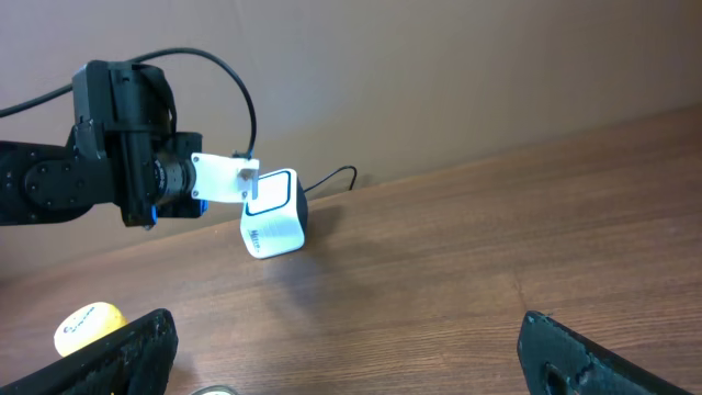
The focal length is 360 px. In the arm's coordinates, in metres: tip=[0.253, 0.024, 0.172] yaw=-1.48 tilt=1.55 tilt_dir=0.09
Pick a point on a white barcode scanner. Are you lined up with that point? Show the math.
White barcode scanner: pixel (274, 215)
Spot straight below the gripper: below the picture
Gap right in the picture ≈ -0.151 m
Gap up in the picture ≈ 0.371 m
Picture right, in the arm's axes = (cos(yaw), sin(yaw)) = (cos(-1.48), sin(-1.48)) = (0.091, -0.996)
Picture up, in the arm's axes = (-sin(yaw), cos(yaw)) = (0.996, 0.091)
Move = gap right * picture right + gap up * picture up = -0.151 * (0.091, -0.996) + 0.371 * (0.996, 0.091) = (0.356, 0.184) m
New position = tip + move = (0.253, 0.024) + (0.356, 0.184) = (0.609, 0.208) m
Distance to move = sqrt(0.356^2 + 0.184^2) = 0.401 m
Lined up (within 0.02 m)? 0.401 >= 0.02, so no
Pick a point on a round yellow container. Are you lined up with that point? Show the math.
Round yellow container: pixel (99, 318)
Spot straight below the gripper: below the picture
Gap right in the picture ≈ -0.284 m
Gap up in the picture ≈ 0.183 m
Picture right, in the arm's axes = (cos(yaw), sin(yaw)) = (cos(-1.48), sin(-1.48)) = (0.091, -0.996)
Picture up, in the arm's axes = (-sin(yaw), cos(yaw)) = (0.996, 0.091)
Move = gap right * picture right + gap up * picture up = -0.284 * (0.091, -0.996) + 0.183 * (0.996, 0.091) = (0.156, 0.300) m
New position = tip + move = (0.253, 0.024) + (0.156, 0.300) = (0.409, 0.324) m
Distance to move = sqrt(0.156^2 + 0.300^2) = 0.338 m
Lined up (within 0.02 m)? 0.338 >= 0.02, so no
